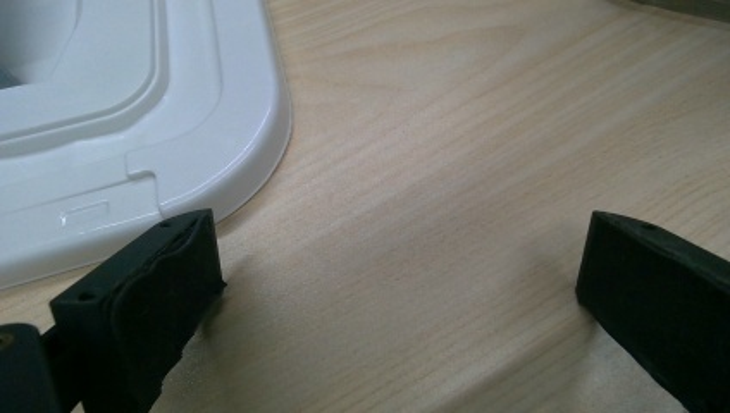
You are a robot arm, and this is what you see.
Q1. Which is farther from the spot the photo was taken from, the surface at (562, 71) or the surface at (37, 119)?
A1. the surface at (562, 71)

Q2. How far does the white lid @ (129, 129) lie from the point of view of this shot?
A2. approx. 0.11 metres

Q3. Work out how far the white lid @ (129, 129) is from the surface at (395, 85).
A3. approx. 0.09 metres

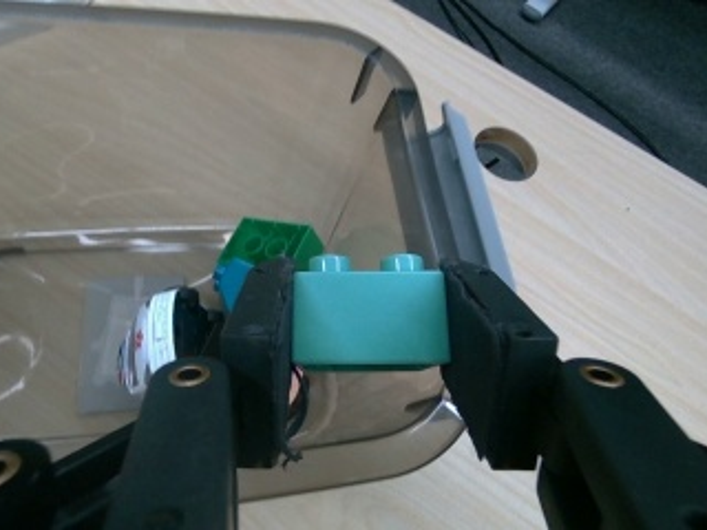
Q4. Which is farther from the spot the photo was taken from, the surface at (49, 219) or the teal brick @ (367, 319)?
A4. the surface at (49, 219)

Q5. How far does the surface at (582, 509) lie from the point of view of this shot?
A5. approx. 0.07 metres

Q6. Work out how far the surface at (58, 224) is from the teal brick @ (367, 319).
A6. approx. 0.24 metres

